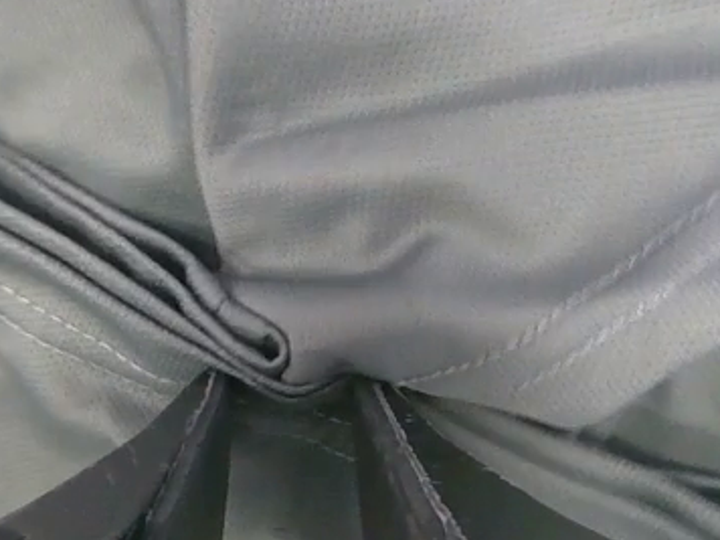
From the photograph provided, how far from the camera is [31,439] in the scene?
0.500 feet

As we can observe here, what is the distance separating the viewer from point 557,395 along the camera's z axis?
0.132 m

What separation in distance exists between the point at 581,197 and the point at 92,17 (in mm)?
87

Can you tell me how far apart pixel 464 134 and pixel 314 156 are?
0.024 metres

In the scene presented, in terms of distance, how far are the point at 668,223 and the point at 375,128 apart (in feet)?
0.162

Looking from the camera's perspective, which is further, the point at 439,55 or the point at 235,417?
the point at 235,417

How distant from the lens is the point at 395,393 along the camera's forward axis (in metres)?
0.132

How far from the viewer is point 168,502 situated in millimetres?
84

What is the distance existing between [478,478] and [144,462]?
40 millimetres

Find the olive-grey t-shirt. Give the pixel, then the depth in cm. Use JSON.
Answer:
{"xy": [443, 3], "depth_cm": 12.4}

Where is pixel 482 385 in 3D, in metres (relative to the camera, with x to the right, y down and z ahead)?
(0.020, 0.020, 0.136)

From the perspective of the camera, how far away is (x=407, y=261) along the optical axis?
0.135 m

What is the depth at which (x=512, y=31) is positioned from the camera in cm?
12.5

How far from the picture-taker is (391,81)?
129mm

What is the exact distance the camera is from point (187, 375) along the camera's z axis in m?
0.146

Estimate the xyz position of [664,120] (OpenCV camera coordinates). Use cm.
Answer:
(4.7, -2.3, 12.8)

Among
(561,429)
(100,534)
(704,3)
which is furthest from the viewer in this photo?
(561,429)
